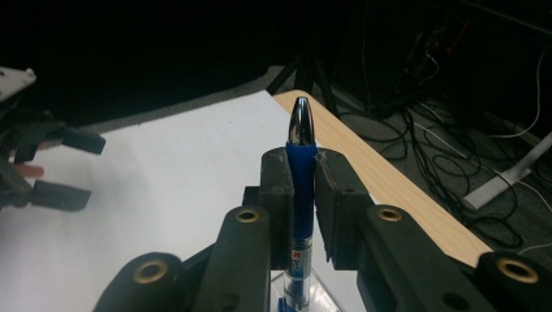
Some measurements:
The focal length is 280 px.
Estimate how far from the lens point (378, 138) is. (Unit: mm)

1566 millimetres from the camera.

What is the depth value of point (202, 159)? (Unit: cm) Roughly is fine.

Its depth is about 42 centimetres.

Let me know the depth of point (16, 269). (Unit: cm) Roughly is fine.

The camera is 29 centimetres from point (16, 269).

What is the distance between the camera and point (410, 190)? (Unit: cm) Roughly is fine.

Maybe 45 centimetres.

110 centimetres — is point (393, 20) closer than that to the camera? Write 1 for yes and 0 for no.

0

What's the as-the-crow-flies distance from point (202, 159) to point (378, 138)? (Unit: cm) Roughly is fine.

~133 centimetres

